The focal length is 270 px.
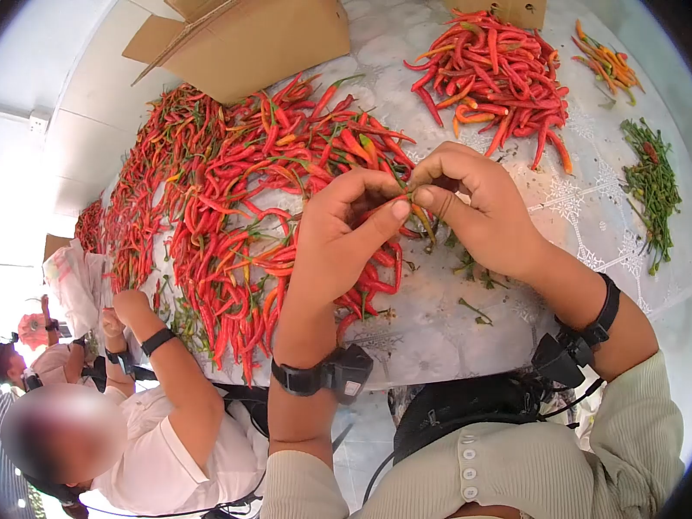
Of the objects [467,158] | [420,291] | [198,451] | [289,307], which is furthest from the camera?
[198,451]

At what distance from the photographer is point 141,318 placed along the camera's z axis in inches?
14.94

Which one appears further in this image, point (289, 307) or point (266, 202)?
point (266, 202)

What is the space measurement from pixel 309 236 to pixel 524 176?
240 mm

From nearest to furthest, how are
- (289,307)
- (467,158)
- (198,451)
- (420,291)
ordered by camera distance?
1. (467,158)
2. (289,307)
3. (420,291)
4. (198,451)

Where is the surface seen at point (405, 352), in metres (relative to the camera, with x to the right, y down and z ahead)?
(0.065, 0.100, 0.271)

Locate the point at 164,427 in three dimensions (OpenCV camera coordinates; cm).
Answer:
(-30.2, 28.1, 29.9)

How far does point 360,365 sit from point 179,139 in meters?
0.518

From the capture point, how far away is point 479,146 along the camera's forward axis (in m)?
0.258

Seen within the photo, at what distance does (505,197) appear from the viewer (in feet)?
0.515

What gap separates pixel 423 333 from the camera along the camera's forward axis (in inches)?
10.48

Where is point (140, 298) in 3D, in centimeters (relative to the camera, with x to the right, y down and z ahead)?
(-41.4, 7.5, 41.5)

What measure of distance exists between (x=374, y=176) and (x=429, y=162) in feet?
0.140

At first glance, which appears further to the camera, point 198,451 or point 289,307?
point 198,451

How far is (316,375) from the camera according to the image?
239 mm

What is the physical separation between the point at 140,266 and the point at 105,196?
24.69 inches

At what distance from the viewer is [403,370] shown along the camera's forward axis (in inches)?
10.59

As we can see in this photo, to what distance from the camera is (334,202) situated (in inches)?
7.41

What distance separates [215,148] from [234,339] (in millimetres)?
331

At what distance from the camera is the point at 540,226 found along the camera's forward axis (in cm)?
22.6

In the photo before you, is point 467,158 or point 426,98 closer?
point 467,158

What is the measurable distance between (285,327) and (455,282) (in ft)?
0.568

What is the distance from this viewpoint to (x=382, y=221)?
7.39 inches
